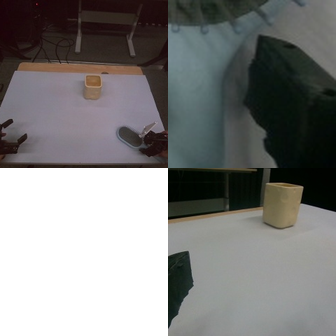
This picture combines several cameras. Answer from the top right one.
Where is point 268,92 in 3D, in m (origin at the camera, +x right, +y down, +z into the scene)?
(0.003, 0.002, 0.089)

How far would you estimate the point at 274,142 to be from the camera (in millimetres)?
87

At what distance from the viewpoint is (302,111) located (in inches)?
2.98

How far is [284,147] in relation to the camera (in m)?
0.083

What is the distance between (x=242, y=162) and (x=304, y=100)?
57 mm

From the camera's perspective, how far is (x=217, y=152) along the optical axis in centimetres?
8.8

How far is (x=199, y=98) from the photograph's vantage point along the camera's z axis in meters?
0.083

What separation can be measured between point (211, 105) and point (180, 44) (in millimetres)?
16

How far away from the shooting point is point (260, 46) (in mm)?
92

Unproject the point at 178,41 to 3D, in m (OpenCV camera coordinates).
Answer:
(-0.016, -0.009, 0.079)

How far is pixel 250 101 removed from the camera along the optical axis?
99 mm

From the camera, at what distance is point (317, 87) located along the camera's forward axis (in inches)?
2.98

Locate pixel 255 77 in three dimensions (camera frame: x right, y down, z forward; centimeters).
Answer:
(0.0, -0.2, 9.5)

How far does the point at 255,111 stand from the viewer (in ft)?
0.316

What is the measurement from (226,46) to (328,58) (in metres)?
0.050
